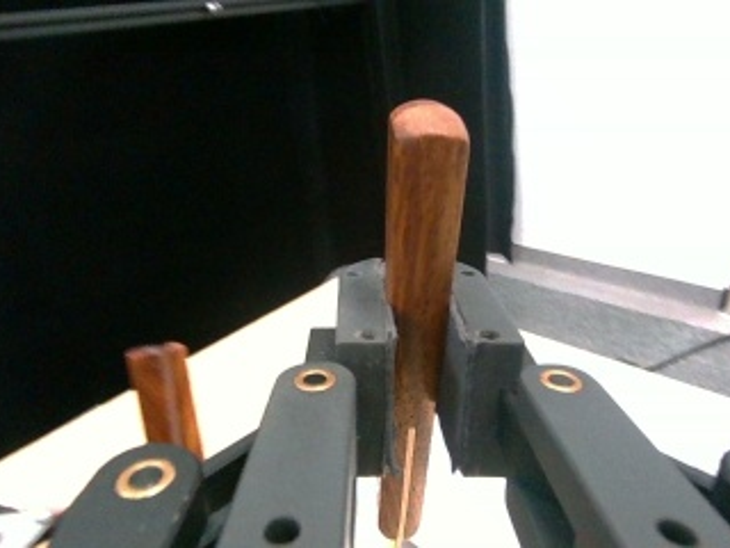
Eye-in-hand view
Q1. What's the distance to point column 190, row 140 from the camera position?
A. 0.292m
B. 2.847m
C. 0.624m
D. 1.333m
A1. D

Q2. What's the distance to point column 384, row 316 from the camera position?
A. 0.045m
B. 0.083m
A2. B

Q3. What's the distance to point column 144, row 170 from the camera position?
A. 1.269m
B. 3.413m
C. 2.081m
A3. A

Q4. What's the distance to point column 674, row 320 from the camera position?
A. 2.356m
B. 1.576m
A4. B

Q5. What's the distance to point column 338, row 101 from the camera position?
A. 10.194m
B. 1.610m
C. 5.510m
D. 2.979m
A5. B

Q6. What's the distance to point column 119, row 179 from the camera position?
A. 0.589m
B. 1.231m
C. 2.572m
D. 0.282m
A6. B

